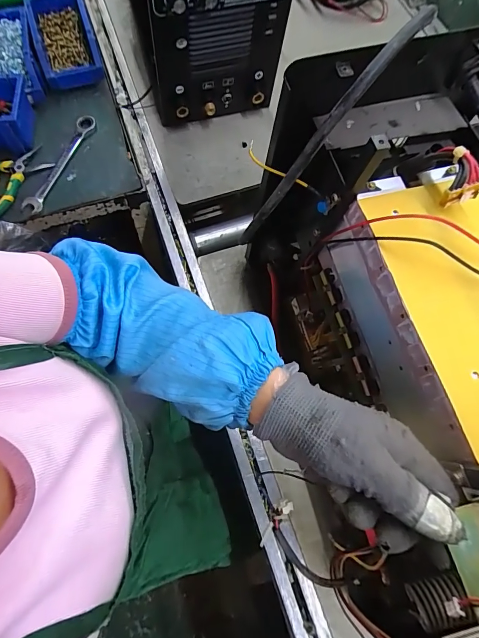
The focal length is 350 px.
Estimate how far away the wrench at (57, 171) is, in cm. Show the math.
Edge pixels: (91, 116), (25, 216)
Actual span across the view ≈ 20.2 cm
Span in pixels = sqrt((91 - 25)^2 + (216 - 116)^2) = 120 px
Distance = focal length * actual span / span in pixels = 350 * 20.2 / 120 = 58.9 cm
